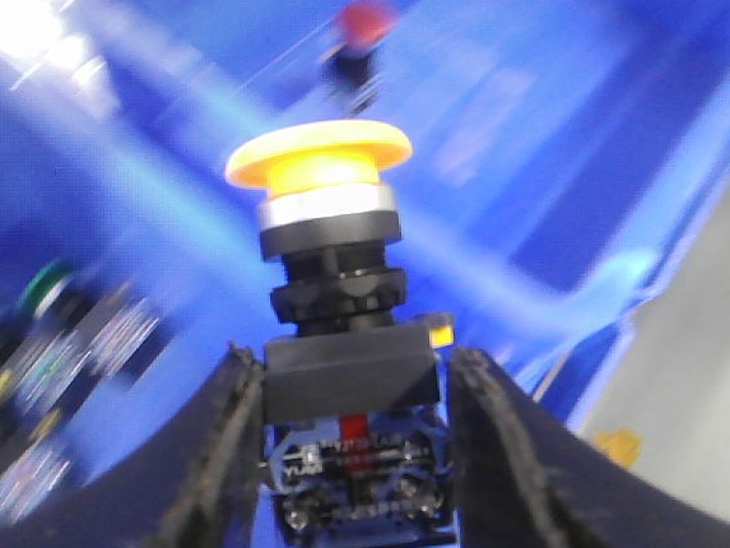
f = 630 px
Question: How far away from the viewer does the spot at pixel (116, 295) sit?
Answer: The spot at pixel (116, 295) sits 352 mm from the camera.

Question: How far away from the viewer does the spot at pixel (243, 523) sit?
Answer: The spot at pixel (243, 523) sits 98 mm from the camera.

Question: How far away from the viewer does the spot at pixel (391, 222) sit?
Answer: The spot at pixel (391, 222) sits 121 mm from the camera.

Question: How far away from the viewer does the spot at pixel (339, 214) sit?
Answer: The spot at pixel (339, 214) sits 115 mm from the camera.

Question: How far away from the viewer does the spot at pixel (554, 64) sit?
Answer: The spot at pixel (554, 64) sits 530 mm from the camera.

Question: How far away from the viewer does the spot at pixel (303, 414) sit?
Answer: The spot at pixel (303, 414) sits 111 mm from the camera.

